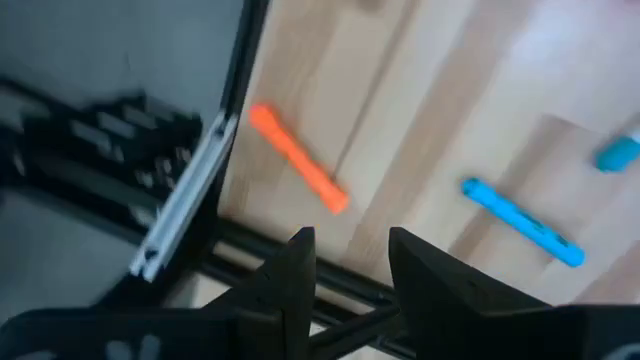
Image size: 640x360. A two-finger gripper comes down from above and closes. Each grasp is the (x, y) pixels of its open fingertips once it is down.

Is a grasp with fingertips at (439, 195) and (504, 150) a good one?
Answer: No

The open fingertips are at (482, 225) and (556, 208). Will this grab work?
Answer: Yes

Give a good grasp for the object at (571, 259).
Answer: [[505, 234], [538, 205]]

